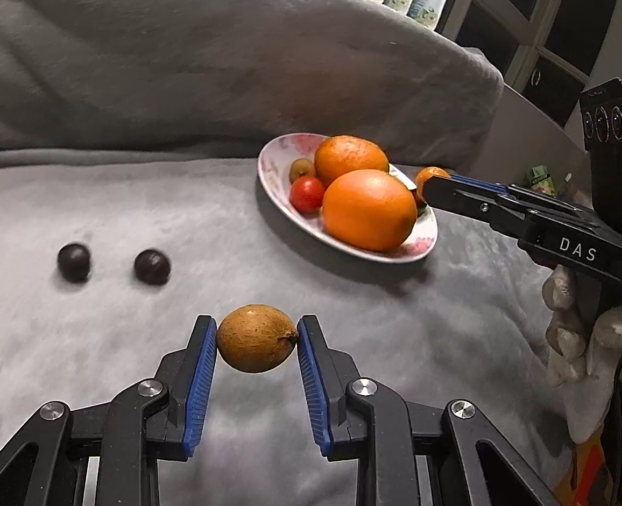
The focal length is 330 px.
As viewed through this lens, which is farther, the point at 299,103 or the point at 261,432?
the point at 299,103

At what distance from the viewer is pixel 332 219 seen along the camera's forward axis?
0.25 m

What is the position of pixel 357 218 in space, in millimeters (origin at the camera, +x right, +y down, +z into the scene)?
(34, -25, 240)

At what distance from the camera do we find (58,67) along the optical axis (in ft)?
0.54

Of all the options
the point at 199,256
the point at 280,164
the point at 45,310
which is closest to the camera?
the point at 45,310

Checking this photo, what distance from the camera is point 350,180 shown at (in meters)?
0.25

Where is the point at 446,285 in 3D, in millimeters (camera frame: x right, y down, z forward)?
(128, 30, 293)

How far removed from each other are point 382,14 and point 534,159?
0.64m

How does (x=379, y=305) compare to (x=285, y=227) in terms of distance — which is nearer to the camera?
(x=379, y=305)

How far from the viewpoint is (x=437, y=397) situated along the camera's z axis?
20.3 cm

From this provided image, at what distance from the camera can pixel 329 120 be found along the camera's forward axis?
33.5 centimetres

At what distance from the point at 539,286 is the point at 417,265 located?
0.705 feet

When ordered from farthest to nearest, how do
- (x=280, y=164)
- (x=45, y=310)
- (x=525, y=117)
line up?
(x=525, y=117) > (x=280, y=164) > (x=45, y=310)

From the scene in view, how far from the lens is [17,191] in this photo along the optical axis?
18.4cm

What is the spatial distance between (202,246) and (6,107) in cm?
21.3

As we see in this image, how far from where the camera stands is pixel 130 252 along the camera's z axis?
0.648ft

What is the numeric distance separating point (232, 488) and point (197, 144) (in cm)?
28.8

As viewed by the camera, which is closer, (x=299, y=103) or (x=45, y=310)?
(x=45, y=310)

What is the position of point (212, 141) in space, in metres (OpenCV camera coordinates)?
(-0.094, -0.109, 0.299)

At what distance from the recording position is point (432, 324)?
0.25 m

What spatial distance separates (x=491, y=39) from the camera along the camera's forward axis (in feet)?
4.22

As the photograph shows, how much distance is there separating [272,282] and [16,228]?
19.4cm
